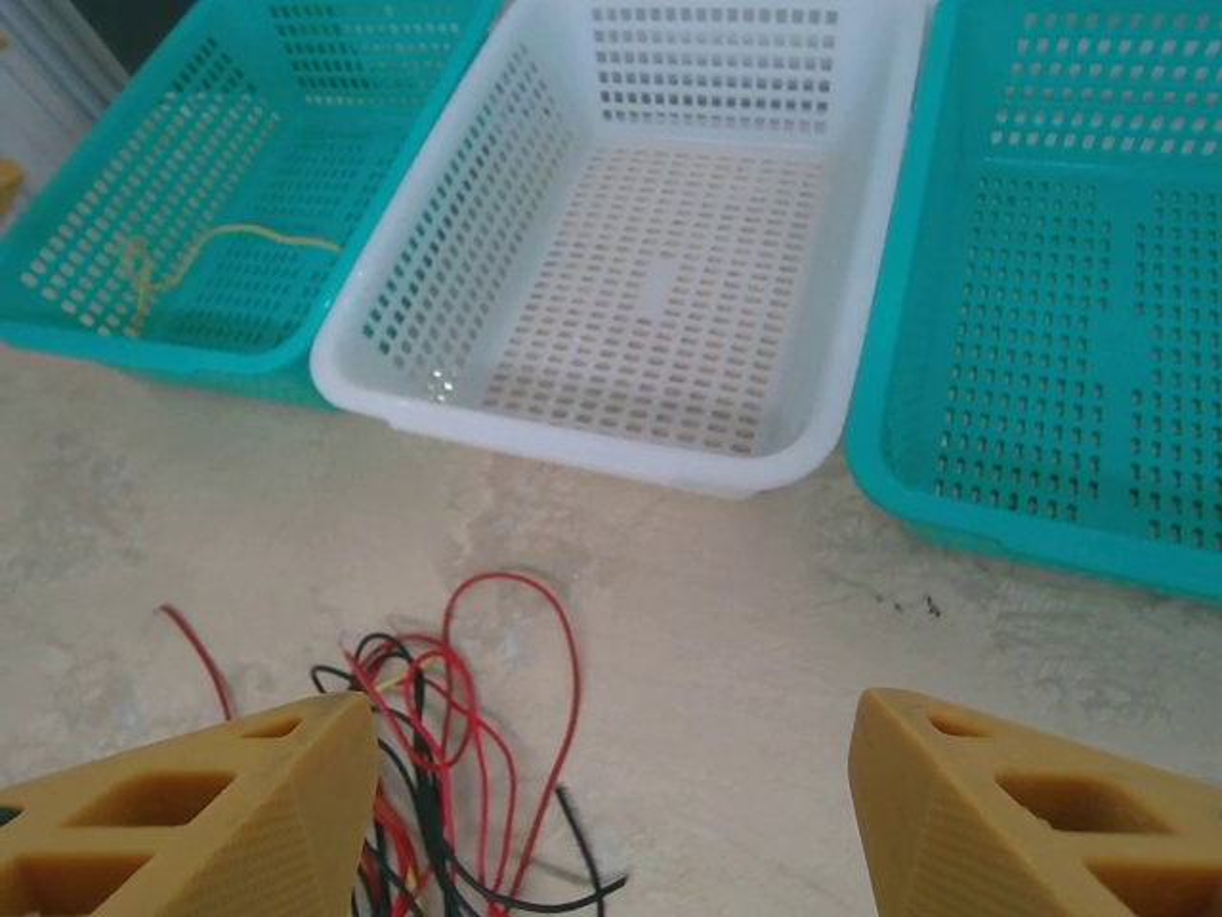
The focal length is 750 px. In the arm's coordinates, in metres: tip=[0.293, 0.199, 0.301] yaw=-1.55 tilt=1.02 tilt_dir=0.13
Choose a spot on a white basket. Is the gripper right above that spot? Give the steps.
White basket: at (617, 268)
Where the gripper would land: (726, 852)
Gap right in the picture ≈ -0.046 m
Gap up in the picture ≈ 0.347 m
Picture right, in the arm's axes = (cos(yaw), sin(yaw)) = (cos(-1.55), sin(-1.55)) = (0.021, -1.000)
Picture up, in the arm's axes = (-sin(yaw), cos(yaw)) = (1.000, 0.021)
Move = gap right × picture right + gap up × picture up = -0.046 × (0.021, -1.000) + 0.347 × (1.000, 0.021) = (0.346, 0.053) m
Target = tip + move = (0.293, 0.199) + (0.346, 0.053) = (0.639, 0.252) m
Distance to move = √(0.346² + 0.053²) = 0.350 m
Lined up (within 0.02 m)? 0.350 ≥ 0.02, so no
